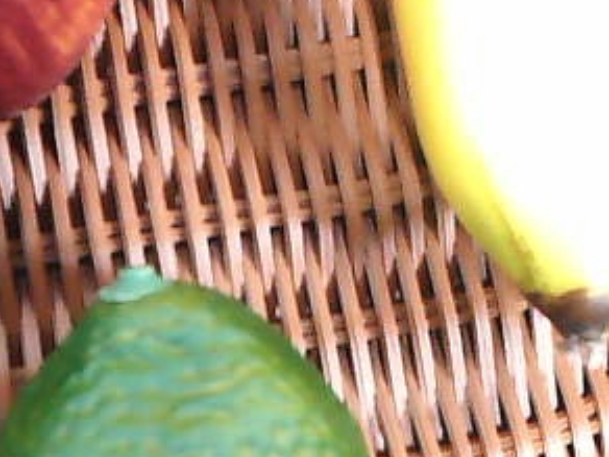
(1) Work out how far the surface at (574, 418) is from the camera's viewpoint. (Unit: cm)
Solution: Approx. 16.8 cm
(2) Work out how far the surface at (234, 155) is from the camera's viewpoint. (Unit: cm)
Solution: Approx. 16.2 cm
(3) Work out how far the surface at (401, 224) is from the camera's viewpoint. (Unit: cm)
Solution: Approx. 16.6 cm
(4) Work out how far the surface at (280, 92) is from the camera's viewpoint. (Unit: cm)
Solution: Approx. 16.2 cm
(5) Work out how far the surface at (545, 297) is from the camera's viewpoint. (Unit: cm)
Solution: Approx. 13.7 cm
